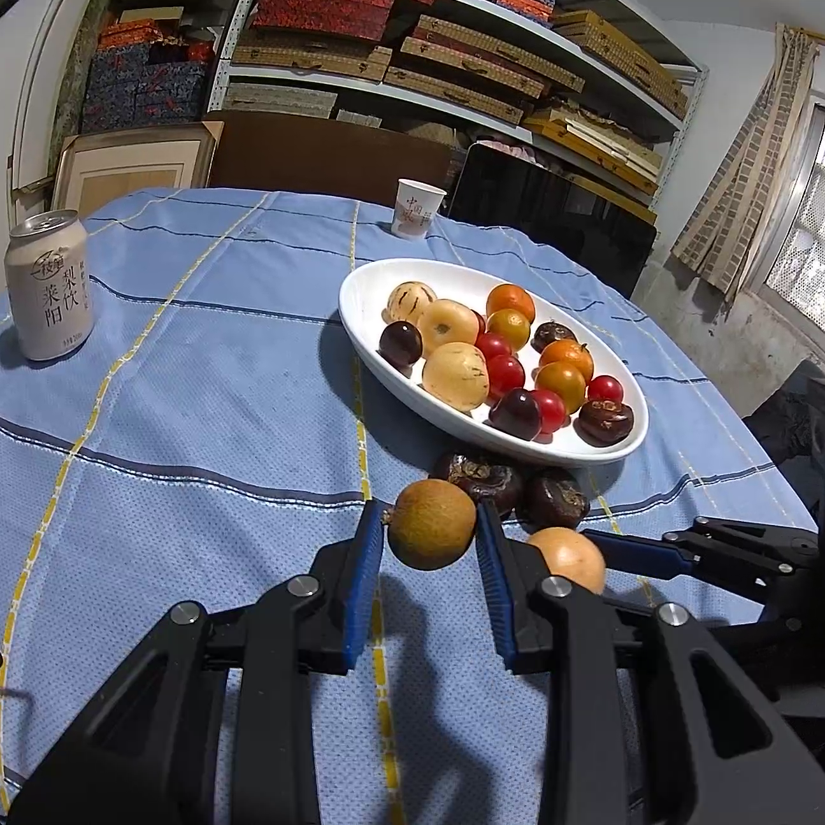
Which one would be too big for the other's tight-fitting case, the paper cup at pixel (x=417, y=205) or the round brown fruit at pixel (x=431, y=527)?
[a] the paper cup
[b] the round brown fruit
a
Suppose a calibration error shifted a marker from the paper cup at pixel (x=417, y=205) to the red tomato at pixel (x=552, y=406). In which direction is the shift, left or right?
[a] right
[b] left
a
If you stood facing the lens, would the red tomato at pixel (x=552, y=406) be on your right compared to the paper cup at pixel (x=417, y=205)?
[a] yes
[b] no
b
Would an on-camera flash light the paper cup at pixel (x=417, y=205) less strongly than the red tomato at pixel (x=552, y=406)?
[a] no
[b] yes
b
